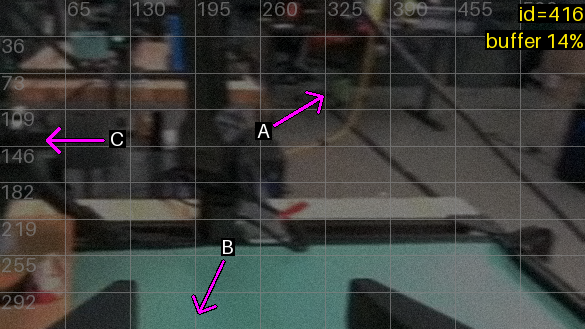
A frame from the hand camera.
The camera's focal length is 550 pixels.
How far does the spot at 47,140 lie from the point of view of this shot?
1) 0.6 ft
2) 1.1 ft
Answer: 2
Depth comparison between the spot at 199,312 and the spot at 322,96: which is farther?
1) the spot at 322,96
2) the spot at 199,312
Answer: 1
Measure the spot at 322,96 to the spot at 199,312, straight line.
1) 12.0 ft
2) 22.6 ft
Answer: 1
